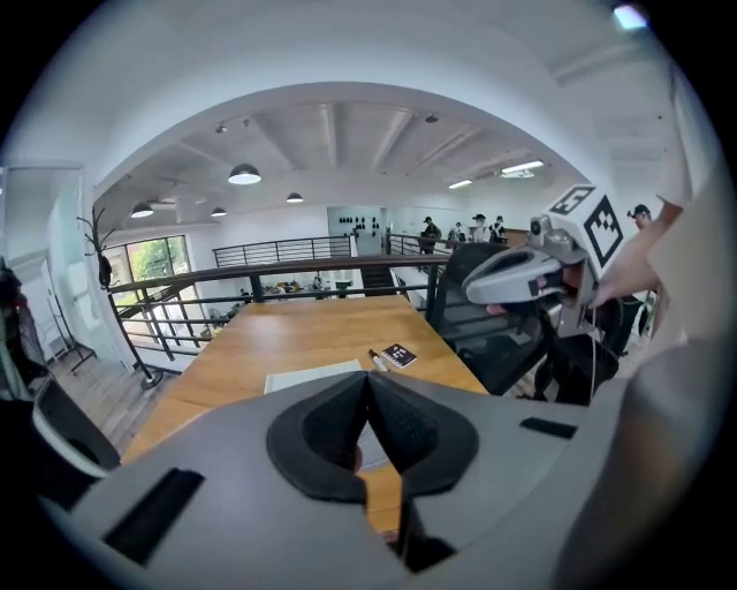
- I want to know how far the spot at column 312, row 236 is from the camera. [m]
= 6.357
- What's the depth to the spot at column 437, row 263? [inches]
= 47.4
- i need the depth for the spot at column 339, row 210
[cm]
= 633.3
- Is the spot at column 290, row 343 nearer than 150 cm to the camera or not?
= Yes
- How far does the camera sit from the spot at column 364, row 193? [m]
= 6.048
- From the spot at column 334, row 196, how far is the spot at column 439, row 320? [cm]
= 643.6
